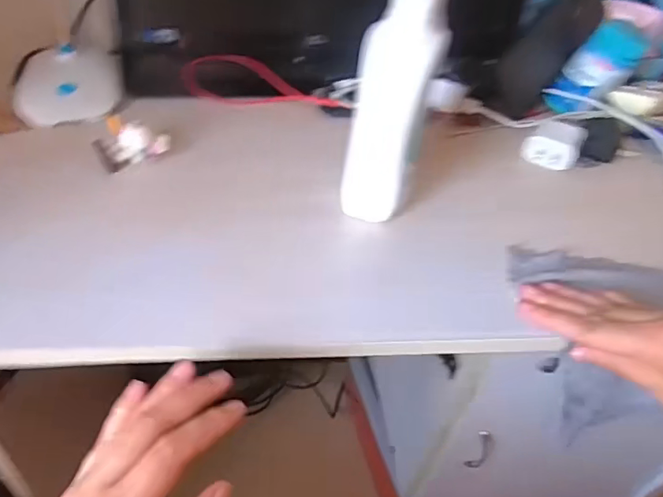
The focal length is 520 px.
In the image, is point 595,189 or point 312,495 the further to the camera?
point 312,495

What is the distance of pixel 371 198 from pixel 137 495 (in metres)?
0.280

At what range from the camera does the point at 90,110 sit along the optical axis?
0.521m

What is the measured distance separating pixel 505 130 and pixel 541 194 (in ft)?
0.250

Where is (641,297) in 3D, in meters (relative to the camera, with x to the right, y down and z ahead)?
(0.227, 0.036, 0.425)

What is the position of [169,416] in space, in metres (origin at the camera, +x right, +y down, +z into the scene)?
(-0.090, 0.091, 0.275)

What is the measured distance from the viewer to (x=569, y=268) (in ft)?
1.438

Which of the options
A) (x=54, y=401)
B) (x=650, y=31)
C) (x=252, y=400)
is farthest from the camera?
(x=252, y=400)

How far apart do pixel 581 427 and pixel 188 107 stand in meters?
0.491

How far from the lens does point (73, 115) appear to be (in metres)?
0.520

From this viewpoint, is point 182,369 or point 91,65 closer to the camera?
point 182,369

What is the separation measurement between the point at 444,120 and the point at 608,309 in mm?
283

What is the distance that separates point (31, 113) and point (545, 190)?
1.773ft

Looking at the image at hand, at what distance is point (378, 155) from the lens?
406 mm

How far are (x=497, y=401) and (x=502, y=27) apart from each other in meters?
0.404

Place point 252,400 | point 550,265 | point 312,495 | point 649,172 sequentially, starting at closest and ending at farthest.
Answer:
point 550,265 < point 649,172 < point 252,400 < point 312,495

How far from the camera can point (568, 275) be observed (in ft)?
1.391

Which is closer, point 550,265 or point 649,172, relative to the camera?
point 550,265

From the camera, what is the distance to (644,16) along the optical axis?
2.052 ft

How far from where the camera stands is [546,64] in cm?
59.7

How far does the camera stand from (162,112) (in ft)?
1.790

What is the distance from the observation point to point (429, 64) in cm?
37.6

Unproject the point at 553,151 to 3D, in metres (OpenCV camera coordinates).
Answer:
(0.208, -0.094, 0.532)
